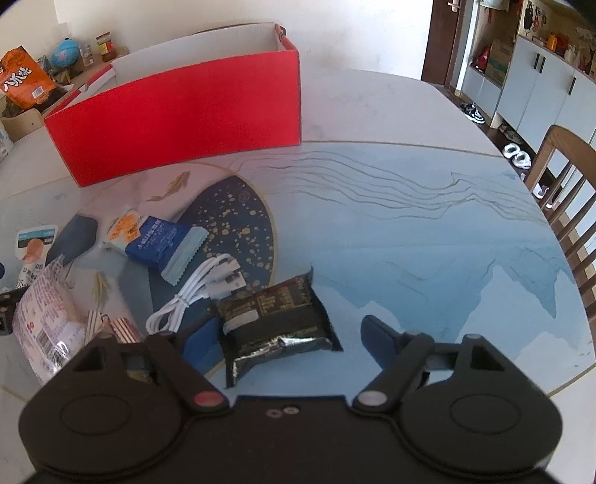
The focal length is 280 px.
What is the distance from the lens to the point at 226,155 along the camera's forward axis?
0.279 meters

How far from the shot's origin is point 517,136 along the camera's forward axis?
158.5 centimetres

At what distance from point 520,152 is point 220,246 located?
2.335 metres

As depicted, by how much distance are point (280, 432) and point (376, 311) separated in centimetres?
14.1

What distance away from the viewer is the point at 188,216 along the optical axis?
0.229 m

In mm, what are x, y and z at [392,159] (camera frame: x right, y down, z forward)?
(107, -102, 270)

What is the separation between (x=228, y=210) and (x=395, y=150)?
0.193m

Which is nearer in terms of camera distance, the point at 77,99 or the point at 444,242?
the point at 444,242

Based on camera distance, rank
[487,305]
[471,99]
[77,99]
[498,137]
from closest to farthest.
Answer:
[487,305] → [77,99] → [498,137] → [471,99]

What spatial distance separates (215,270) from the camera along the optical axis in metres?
0.176

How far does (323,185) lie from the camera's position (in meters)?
0.246

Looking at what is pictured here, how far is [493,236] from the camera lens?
0.208 m

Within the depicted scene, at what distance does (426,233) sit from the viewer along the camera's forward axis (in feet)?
0.695

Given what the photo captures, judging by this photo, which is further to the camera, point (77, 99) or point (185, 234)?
point (77, 99)

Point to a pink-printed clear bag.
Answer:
(48, 320)

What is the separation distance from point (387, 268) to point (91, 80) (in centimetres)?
44.1

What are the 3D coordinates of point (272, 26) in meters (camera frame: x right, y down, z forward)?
(-0.029, -0.339, 0.309)

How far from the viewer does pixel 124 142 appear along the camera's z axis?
236mm
